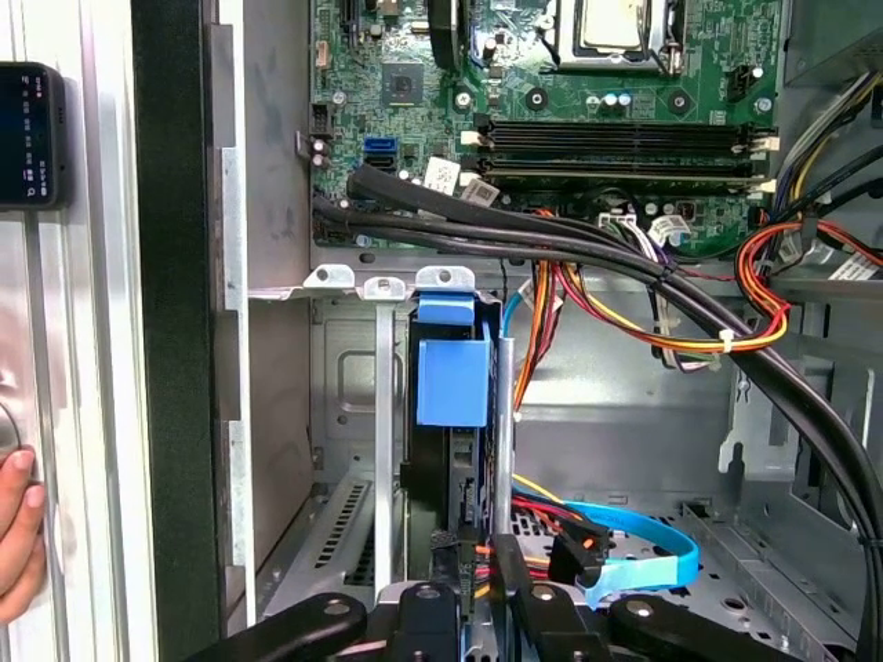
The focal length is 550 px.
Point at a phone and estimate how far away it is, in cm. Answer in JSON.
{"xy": [32, 88], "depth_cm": 29.8}
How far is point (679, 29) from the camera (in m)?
0.28
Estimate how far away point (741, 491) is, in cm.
31.1
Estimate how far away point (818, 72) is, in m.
0.27
